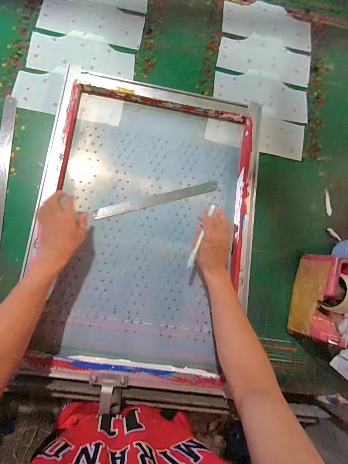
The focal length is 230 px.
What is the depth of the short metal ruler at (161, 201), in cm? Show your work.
Edge pixels: (91, 215), (217, 186)
Real size ≈ 33.8 cm
Size in the image = √((217 - 91)² + (215 - 186)²) = 129 px
Depth = focal length × real size / size in the image = 230 × 33.8 / 129 = 60.3 cm
